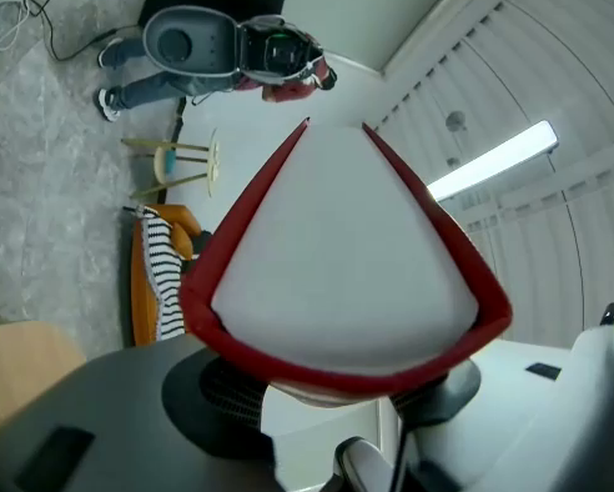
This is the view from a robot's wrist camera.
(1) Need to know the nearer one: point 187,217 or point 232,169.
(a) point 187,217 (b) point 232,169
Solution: a
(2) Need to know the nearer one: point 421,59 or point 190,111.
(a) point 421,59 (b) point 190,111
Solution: a
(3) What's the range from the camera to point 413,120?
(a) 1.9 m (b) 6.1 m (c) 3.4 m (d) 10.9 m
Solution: a
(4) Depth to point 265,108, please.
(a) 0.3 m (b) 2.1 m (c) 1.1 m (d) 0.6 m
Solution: b
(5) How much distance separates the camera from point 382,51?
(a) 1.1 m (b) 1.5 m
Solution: b
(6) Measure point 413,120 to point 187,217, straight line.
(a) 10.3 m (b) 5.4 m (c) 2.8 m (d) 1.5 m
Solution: c
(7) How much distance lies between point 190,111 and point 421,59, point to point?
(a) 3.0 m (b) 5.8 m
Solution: a
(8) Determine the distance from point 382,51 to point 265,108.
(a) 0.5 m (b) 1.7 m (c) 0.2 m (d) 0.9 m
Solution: b
